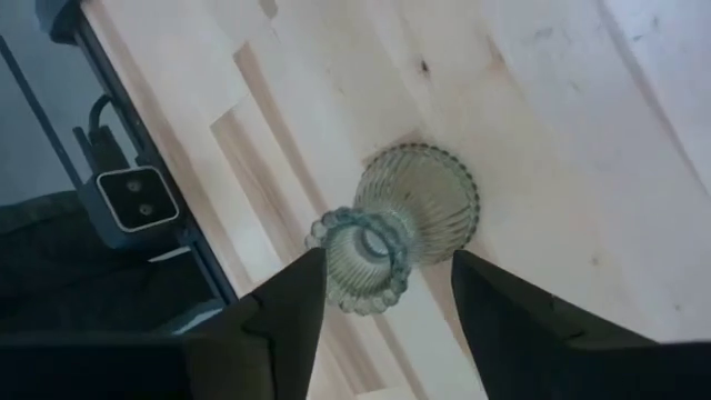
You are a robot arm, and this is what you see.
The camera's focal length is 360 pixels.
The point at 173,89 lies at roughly 0.255m from the camera.
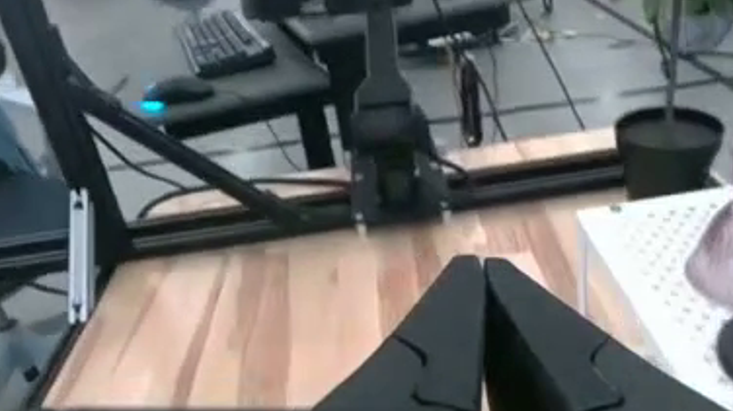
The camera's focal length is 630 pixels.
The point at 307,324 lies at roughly 0.671m from the camera.
